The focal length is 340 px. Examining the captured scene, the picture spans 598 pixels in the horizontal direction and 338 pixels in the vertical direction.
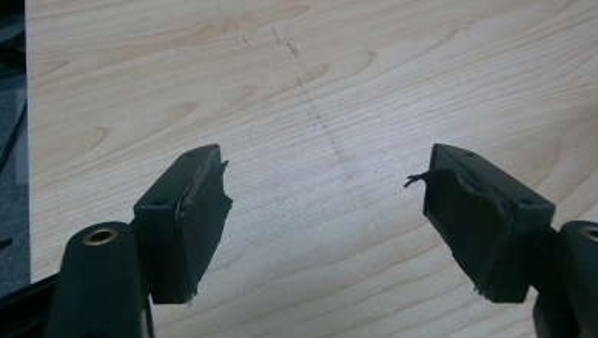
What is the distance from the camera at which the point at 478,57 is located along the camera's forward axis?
0.717 ft

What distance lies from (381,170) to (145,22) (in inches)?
7.43

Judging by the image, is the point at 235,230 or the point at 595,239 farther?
the point at 235,230

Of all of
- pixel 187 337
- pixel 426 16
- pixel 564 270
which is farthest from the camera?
pixel 426 16

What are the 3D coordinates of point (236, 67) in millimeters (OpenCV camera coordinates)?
(-39, -64, 211)

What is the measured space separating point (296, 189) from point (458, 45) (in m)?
0.153

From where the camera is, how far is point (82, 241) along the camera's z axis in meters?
0.068

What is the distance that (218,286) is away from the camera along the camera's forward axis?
0.148 meters

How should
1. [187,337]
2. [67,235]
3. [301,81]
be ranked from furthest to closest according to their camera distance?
1. [301,81]
2. [67,235]
3. [187,337]

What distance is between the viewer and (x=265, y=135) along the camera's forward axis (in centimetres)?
18.7

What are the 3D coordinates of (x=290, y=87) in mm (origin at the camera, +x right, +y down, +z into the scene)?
(-5, -50, 204)

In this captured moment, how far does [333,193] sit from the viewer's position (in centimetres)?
17.0

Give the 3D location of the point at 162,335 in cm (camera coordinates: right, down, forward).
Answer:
(-5.7, 7.0, 13.8)

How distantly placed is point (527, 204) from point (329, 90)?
14.5cm

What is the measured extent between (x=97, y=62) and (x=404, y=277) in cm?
22.0

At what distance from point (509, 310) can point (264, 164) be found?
132 millimetres

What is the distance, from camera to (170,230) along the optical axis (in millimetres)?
73

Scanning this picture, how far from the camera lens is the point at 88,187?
0.170 meters

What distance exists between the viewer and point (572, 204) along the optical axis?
169 millimetres

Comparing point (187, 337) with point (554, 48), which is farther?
point (554, 48)

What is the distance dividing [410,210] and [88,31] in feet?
0.773

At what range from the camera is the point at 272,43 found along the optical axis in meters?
0.222

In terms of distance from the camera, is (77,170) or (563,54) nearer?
(77,170)
